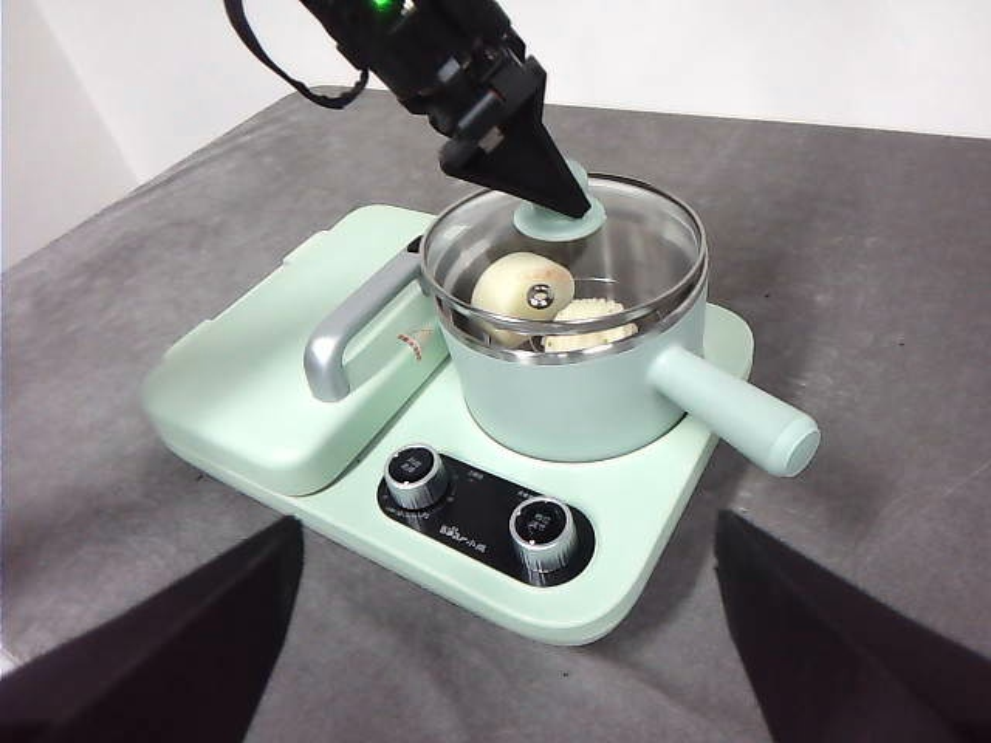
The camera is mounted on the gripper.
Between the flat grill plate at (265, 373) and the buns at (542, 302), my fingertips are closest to the buns.
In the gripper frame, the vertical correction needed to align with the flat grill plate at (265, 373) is 9.4 cm down.
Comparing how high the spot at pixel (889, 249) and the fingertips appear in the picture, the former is higher.
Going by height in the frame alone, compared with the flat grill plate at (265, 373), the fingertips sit lower.
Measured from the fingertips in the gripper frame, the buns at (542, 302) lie 2.0 cm right, 3.9 cm down and 29.2 cm forward.
